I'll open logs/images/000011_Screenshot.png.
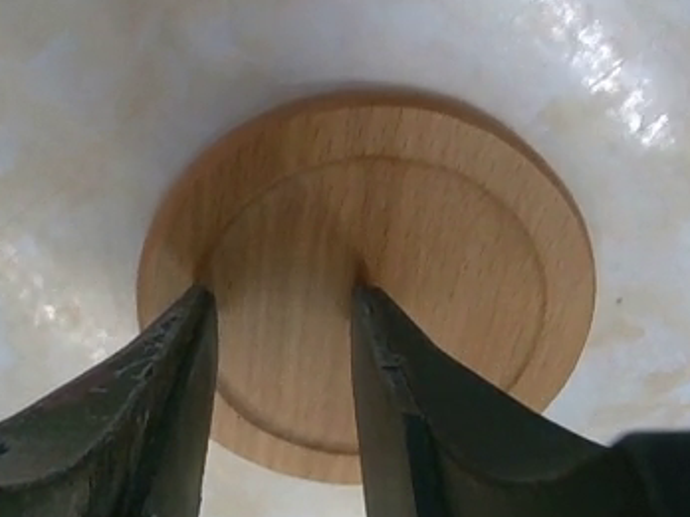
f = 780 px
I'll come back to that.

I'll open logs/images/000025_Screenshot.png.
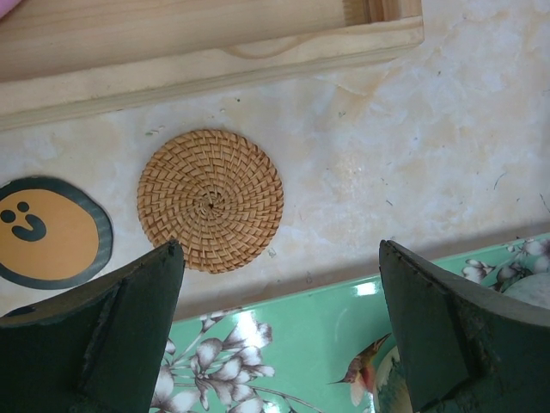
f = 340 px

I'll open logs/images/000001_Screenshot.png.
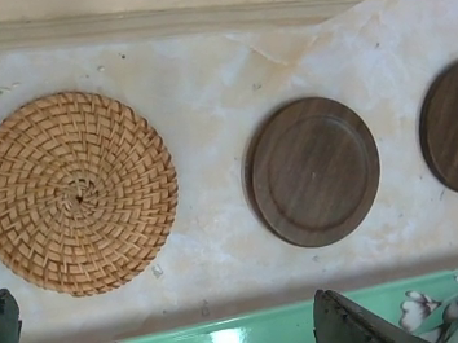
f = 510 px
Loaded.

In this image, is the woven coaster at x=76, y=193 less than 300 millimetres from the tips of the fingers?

yes

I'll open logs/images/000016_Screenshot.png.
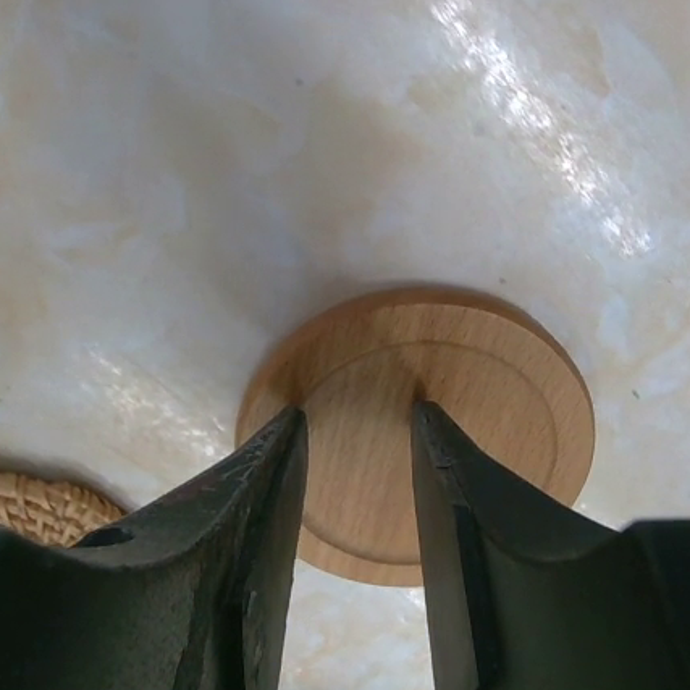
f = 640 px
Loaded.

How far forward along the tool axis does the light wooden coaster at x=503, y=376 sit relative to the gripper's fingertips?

8 millimetres

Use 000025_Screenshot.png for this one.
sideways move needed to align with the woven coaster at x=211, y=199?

52 millimetres left

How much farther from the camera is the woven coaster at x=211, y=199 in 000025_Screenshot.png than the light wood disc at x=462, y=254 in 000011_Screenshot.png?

101 millimetres

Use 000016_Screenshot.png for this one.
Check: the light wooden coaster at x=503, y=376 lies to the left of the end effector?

no

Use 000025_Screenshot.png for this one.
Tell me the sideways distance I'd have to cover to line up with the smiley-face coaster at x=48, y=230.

167 millimetres left

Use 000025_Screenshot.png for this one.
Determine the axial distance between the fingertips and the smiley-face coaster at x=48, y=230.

57 millimetres

